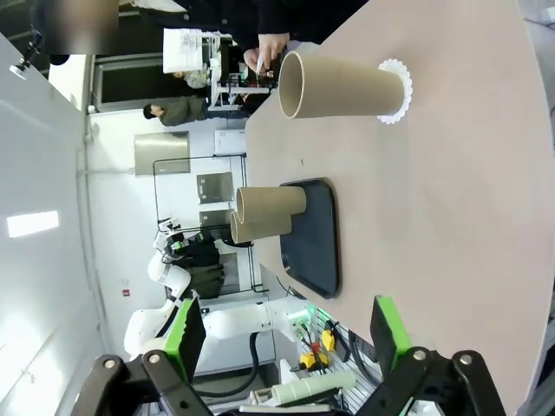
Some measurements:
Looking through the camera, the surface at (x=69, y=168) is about 330.9 cm away.
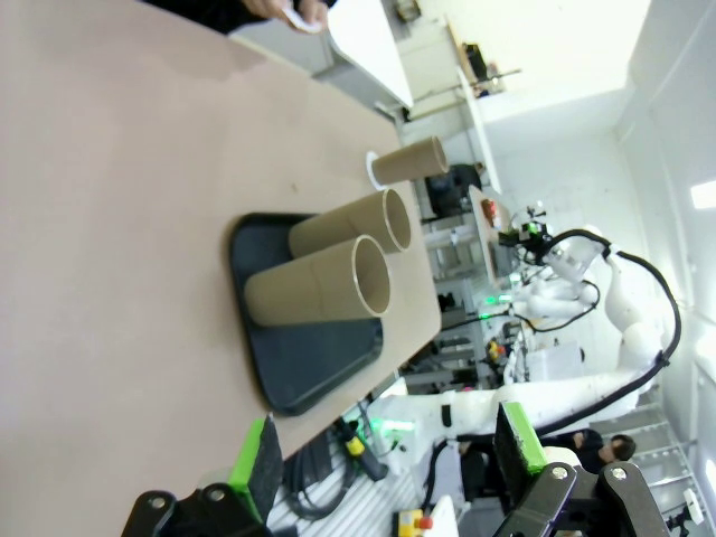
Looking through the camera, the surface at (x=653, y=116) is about 293.0 cm away.
